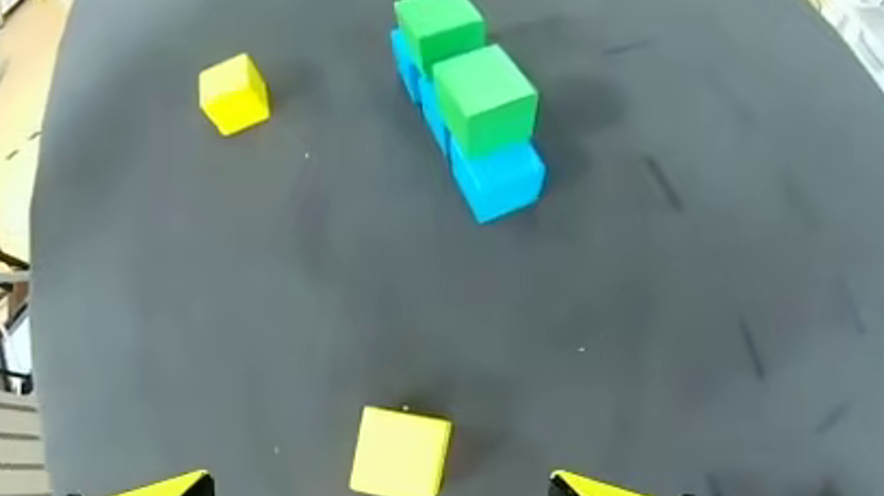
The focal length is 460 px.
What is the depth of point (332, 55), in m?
0.241
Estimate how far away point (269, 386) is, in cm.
20.0
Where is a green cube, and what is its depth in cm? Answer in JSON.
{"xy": [486, 96], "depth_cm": 14.7}
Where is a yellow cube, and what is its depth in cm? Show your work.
Pixel: (399, 451)
Edge pixels: (356, 447), (443, 464)
Size in the image = √((443 - 356)² + (464 - 447)²) = 89 px
True size ≈ 3.1 cm
Depth = focal length · true size / size in the image = 460 · 3.1 / 89 = 16.0 cm
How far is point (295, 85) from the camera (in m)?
0.240
